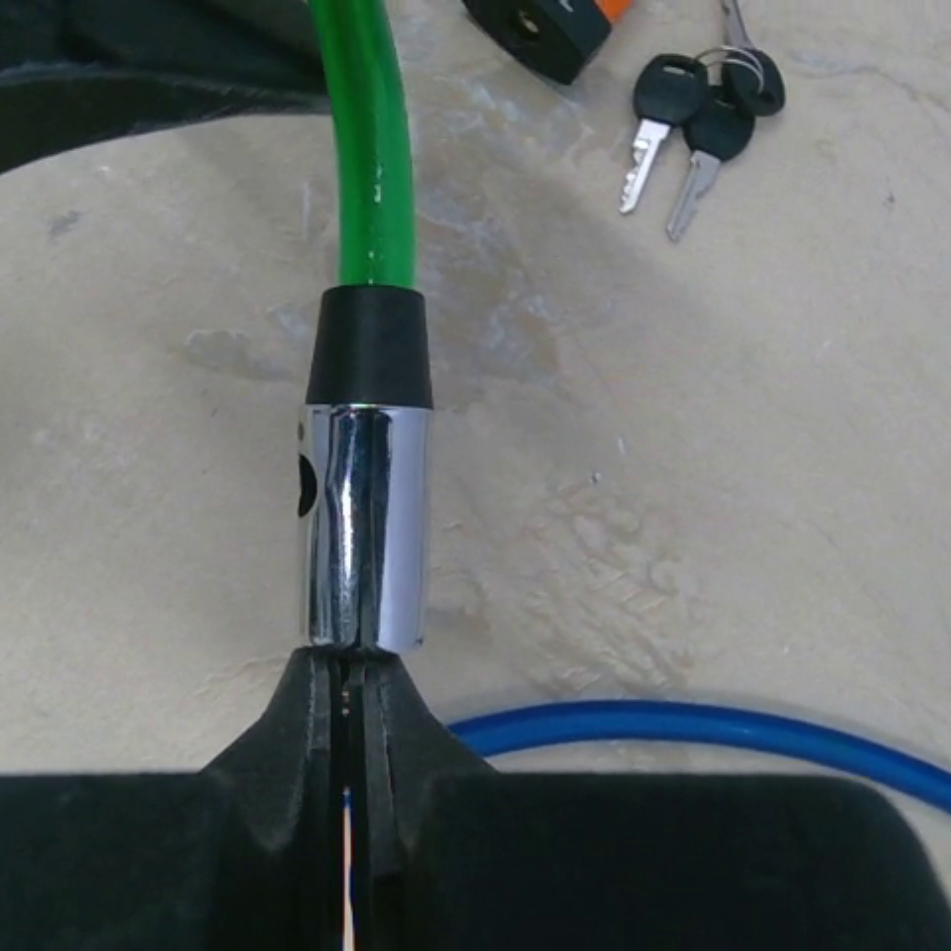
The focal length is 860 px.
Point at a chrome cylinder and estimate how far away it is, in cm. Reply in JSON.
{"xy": [361, 440], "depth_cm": 13.1}
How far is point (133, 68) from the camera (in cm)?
12.2
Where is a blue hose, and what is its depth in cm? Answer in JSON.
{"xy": [553, 724], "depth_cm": 25.1}
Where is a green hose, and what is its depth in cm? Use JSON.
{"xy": [391, 189], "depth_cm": 13.6}
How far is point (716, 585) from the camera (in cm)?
27.0
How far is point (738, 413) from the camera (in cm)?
27.7
